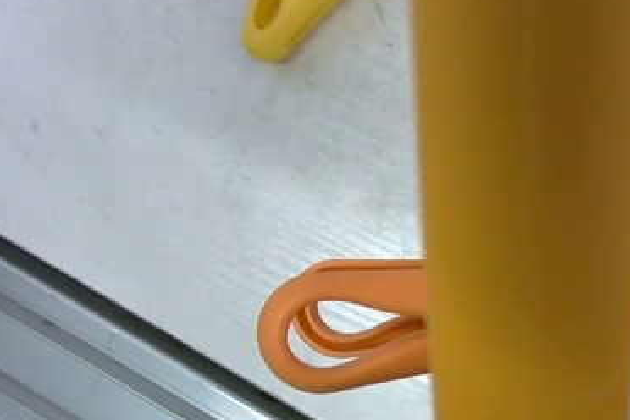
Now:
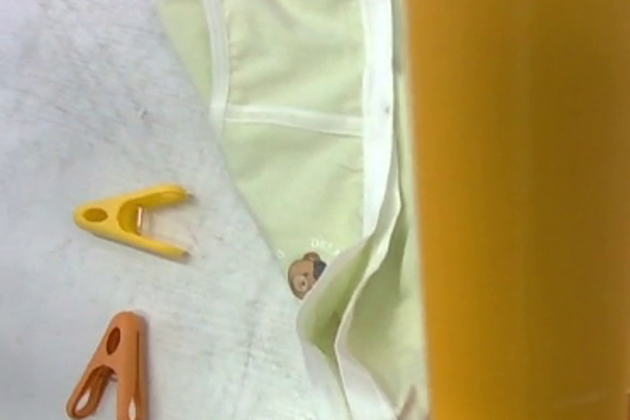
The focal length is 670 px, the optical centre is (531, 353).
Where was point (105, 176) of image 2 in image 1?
out of view
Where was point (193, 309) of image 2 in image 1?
[364, 129]
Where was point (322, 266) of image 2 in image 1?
hidden
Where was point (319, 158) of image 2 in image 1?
out of view
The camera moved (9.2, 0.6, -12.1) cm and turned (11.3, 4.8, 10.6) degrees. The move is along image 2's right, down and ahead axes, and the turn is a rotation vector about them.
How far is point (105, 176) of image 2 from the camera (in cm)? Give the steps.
Same point in image 1: out of view, so can't triangulate
Depth by eye ~ 34.1 cm
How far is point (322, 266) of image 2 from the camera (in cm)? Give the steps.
Same point in image 1: hidden, so can't triangulate
Depth by eye ~ 32.9 cm
